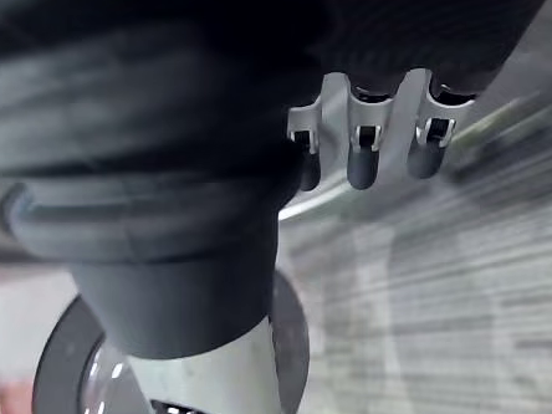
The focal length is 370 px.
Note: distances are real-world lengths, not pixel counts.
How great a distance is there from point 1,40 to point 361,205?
2.504 ft

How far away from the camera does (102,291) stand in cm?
13.0

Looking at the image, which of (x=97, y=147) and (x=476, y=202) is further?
(x=476, y=202)

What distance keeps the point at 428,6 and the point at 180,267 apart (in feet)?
0.329

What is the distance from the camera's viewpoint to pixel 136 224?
0.360 feet

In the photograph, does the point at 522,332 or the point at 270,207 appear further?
the point at 522,332

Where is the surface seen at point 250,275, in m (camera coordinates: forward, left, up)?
(0.131, 0.008, -0.024)

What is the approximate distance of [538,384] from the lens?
1.767 feet

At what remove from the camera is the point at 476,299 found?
0.613 m

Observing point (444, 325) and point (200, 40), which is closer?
point (200, 40)

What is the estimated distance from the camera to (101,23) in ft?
0.281

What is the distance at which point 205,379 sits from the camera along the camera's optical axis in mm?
142

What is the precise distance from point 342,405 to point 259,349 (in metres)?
0.950

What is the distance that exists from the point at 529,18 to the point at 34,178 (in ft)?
0.489

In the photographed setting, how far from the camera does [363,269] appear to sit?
826 mm

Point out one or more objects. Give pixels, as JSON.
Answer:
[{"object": "open door", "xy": [110, 403]}]

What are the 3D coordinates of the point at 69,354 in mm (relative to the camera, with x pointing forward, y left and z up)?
(620, 336, -243)

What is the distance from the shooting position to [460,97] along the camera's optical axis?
0.164 m
